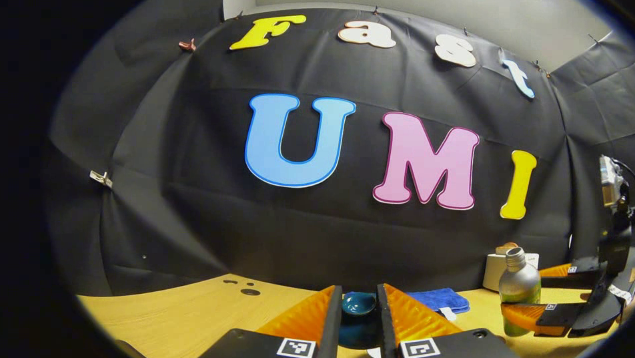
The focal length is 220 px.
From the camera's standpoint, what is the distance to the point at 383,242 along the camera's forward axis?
0.602 meters

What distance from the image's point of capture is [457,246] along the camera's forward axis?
578 mm

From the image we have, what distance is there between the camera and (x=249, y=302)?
44.0cm

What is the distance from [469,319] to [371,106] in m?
0.799

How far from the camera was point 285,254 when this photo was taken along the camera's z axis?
0.623 m

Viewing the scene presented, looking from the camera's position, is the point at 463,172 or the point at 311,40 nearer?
the point at 463,172

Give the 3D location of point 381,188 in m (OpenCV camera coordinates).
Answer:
(0.190, 0.030, 0.627)

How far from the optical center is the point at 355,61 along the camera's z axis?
74.3cm

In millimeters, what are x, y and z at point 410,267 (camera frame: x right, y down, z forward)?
(282, 320, 583)

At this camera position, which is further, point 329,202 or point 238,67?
point 238,67

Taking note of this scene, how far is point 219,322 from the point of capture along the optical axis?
0.291 meters

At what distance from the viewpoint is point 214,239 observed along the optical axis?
24.83 inches

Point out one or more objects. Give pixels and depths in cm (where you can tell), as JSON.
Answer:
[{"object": "bottle", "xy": [519, 284]}, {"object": "teal teacup lid", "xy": [359, 307], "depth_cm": 10.2}, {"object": "wooden table", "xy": [200, 317]}, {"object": "blue towel", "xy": [443, 299], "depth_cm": 44.2}]

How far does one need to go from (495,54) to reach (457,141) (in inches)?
37.05

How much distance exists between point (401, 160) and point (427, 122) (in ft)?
0.699

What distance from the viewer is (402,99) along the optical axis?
702 mm

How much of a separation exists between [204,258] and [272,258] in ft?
0.834
